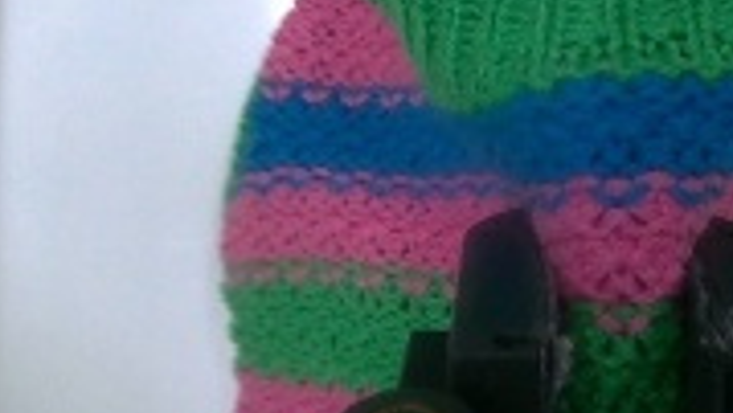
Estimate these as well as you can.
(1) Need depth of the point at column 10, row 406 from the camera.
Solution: 167 mm.
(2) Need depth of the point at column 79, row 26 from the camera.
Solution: 166 mm.
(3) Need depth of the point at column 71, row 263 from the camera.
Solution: 166 mm.
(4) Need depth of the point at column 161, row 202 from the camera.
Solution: 163 mm.
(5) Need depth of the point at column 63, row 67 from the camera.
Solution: 166 mm.
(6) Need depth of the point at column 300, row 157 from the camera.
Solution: 125 mm.
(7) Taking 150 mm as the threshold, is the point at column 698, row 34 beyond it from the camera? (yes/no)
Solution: No.
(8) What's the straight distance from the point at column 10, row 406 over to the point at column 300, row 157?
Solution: 80 mm.
